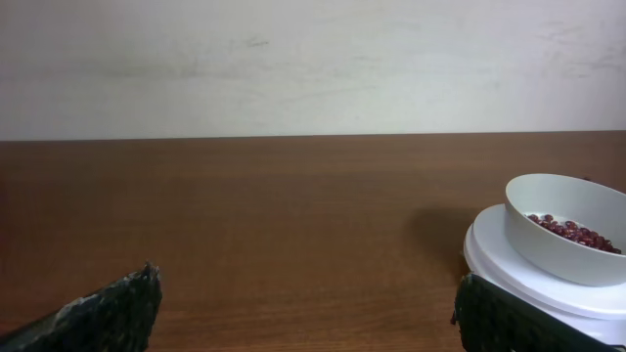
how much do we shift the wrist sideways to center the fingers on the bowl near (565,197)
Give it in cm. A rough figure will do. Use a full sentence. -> Relative to the jaws, the side-to-side position of the bowl is 26 centimetres right.
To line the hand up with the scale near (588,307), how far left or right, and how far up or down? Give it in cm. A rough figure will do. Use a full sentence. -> To point right at the scale, I need to shift 22 centimetres right and 13 centimetres down.
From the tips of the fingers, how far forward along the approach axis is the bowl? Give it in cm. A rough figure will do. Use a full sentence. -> For the fingertips to be even with the bowl, the arm must advance 21 centimetres.
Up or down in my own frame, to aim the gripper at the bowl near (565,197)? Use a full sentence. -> For pointing at the bowl near (565,197), the required vertical shift in the tool frame is down.
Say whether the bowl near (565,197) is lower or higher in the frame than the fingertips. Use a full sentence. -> In the frame, the bowl near (565,197) appears higher than the fingertips.
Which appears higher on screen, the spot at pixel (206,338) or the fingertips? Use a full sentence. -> The fingertips are higher in the picture.
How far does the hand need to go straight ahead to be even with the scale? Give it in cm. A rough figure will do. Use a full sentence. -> The axial distance from the jaws to the scale is 11 centimetres.
